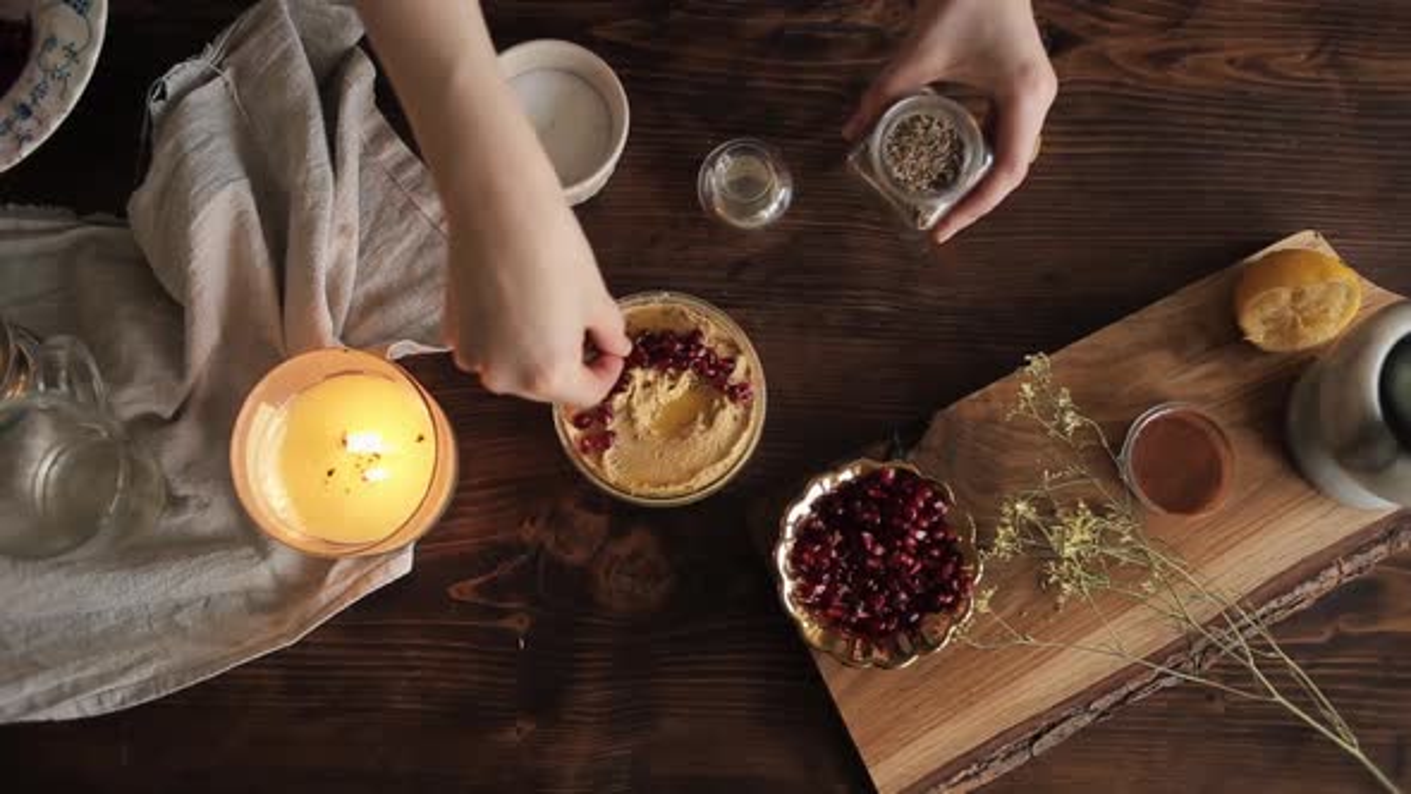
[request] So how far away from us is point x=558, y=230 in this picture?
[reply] It's about 59.7 cm away.
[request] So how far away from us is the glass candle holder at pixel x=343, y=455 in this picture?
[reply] It's about 69.9 cm away.
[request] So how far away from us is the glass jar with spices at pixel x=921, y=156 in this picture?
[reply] It's about 74.1 cm away.
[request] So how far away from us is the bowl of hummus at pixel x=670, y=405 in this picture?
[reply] It's about 72.3 cm away.
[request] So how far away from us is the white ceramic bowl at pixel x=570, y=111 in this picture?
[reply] It's about 74.7 cm away.
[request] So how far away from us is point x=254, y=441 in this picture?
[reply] It's about 67.4 cm away.
